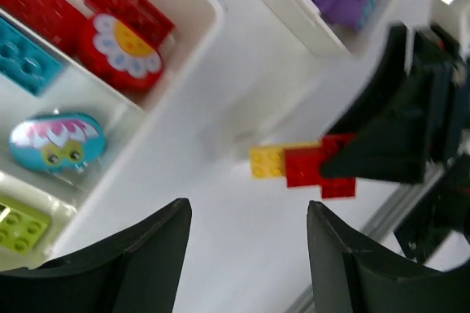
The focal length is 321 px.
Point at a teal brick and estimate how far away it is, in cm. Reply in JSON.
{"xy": [21, 55], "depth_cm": 22.9}
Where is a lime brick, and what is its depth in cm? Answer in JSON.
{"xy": [17, 222], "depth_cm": 25.0}
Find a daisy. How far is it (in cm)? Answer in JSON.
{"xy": [128, 47], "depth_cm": 24.1}
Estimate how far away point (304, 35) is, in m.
0.34
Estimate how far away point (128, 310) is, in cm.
8.2
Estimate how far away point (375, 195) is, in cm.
46.8
